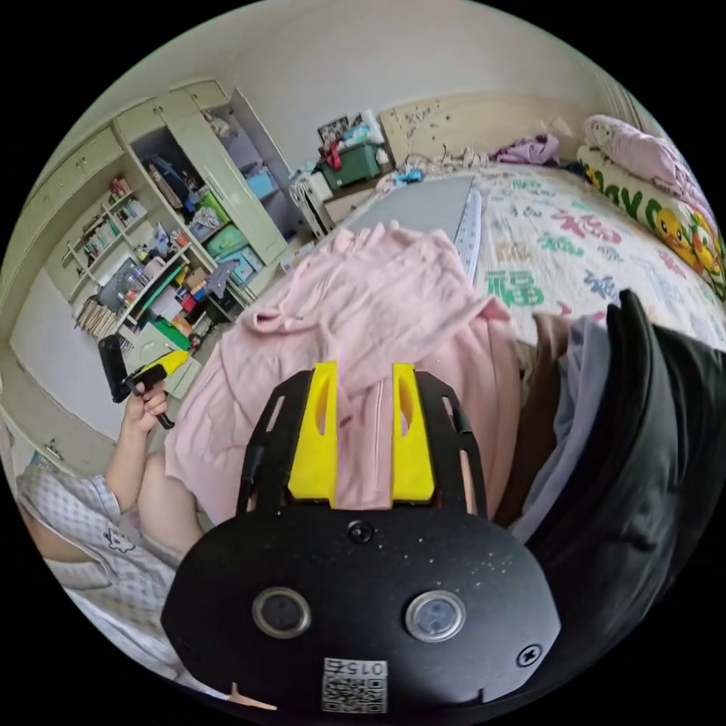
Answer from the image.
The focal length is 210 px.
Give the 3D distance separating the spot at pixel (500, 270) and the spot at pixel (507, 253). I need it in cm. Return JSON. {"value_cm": 6.6}
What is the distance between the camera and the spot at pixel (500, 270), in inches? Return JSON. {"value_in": 12.0}
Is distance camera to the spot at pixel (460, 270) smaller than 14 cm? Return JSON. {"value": false}
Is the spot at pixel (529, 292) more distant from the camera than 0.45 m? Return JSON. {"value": false}
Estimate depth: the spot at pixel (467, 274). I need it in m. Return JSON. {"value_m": 0.326}
